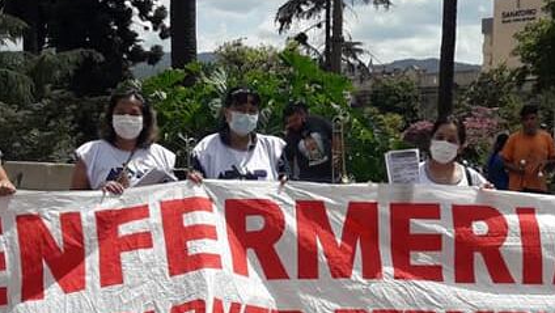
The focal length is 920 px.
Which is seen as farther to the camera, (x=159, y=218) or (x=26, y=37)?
(x=26, y=37)

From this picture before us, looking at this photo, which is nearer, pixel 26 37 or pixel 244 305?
pixel 244 305

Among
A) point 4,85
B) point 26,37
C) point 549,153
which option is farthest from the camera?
point 26,37

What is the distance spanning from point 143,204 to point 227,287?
618mm

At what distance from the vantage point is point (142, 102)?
205 inches

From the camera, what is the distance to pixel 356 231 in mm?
5017

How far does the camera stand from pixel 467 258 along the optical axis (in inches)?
196

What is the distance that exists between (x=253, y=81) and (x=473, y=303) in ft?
26.3

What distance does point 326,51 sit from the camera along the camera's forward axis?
1192 inches

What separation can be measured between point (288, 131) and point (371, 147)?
430 centimetres

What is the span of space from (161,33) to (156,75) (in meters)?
19.7

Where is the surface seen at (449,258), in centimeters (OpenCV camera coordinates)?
(94, 56, 498)

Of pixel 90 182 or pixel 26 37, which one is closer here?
pixel 90 182

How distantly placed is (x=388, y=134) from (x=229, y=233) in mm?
9220

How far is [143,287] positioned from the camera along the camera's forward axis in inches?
186

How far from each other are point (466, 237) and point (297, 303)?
3.31ft

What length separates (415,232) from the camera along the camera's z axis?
16.5 ft

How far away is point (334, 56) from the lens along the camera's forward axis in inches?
1123

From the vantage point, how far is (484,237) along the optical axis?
5.02 meters

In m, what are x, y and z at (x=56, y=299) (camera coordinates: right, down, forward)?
(-1.09, 0.71, 4.64)

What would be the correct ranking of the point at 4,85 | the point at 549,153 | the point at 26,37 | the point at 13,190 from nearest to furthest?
1. the point at 13,190
2. the point at 549,153
3. the point at 4,85
4. the point at 26,37

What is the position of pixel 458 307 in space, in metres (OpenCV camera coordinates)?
(0.97, 0.81, 4.88)

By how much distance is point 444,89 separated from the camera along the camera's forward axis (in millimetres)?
29661
